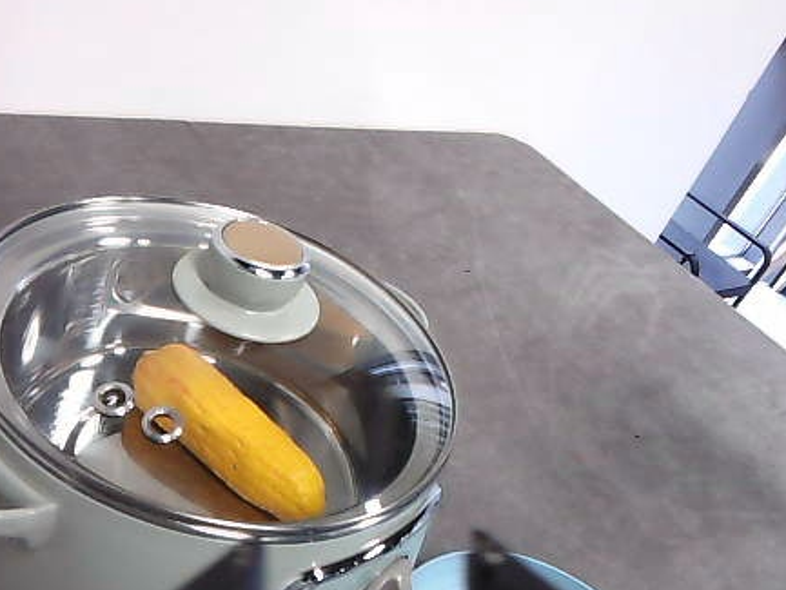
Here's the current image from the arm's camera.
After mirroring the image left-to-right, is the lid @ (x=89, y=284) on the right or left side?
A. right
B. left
A
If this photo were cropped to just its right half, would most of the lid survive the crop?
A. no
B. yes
A
